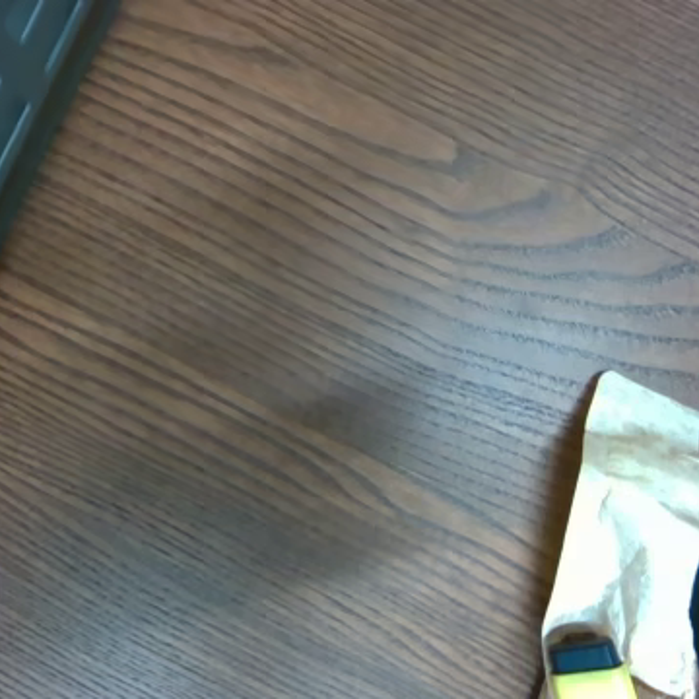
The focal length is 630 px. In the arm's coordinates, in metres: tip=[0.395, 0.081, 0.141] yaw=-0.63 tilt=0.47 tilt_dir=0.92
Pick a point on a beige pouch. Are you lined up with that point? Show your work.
Beige pouch: at (684, 482)
Going straight down, the gripper lands at: (325, 445)
Offset right in the image ≈ 0.130 m
Offset up in the image ≈ -0.010 m
Image right, in the arm's axes = (cos(yaw), sin(yaw)) = (cos(-0.63), sin(-0.63)) = (0.808, -0.589)
Image up, in the arm's axes = (-sin(yaw), cos(yaw)) = (0.589, 0.808)
Move = offset right * image right + offset up * image up = 0.130 * (0.808, -0.589) + (-0.010) * (0.589, 0.808) = (0.099, -0.085) m
Goal = tip + move = (0.395, 0.081) + (0.099, -0.085) = (0.494, -0.004) m
Distance to move = sqrt(0.099^2 + (-0.085)^2) = 0.130 m
Lined up (within 0.02 m)? 0.130 >= 0.02, so no
